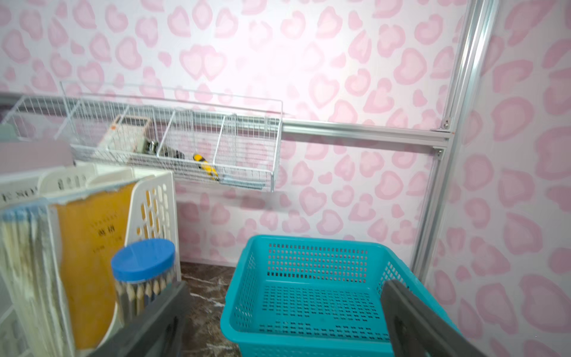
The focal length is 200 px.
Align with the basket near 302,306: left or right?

Confirmed: right.

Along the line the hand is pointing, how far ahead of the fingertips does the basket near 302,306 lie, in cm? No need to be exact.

22 centimetres in the pointing direction.

